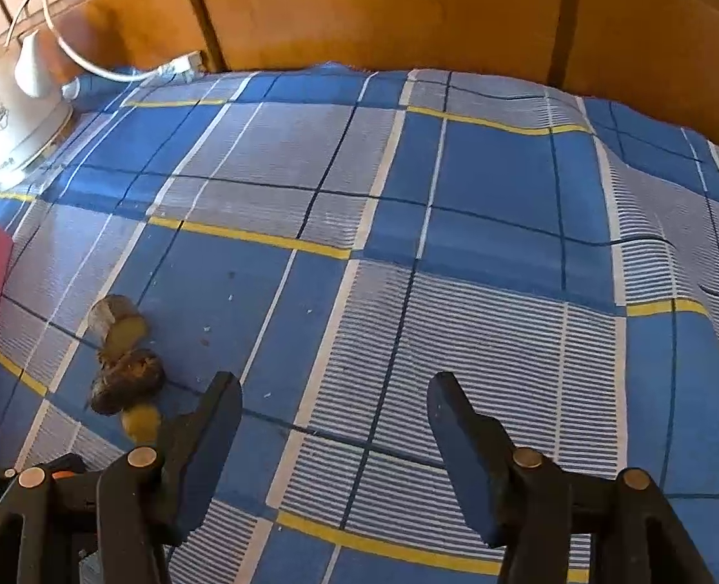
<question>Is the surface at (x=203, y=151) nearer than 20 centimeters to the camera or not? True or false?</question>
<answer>false</answer>
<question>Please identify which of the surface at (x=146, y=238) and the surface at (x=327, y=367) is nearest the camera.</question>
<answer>the surface at (x=327, y=367)</answer>
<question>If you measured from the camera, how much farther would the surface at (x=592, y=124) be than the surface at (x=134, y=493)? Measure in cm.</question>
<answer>23.4 centimeters</answer>
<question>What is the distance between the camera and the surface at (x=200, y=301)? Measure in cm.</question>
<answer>23.7 centimeters</answer>
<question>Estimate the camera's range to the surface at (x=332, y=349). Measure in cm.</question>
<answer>21.4 centimeters</answer>
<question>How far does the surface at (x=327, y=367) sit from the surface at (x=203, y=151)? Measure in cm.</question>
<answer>22.7 centimeters</answer>
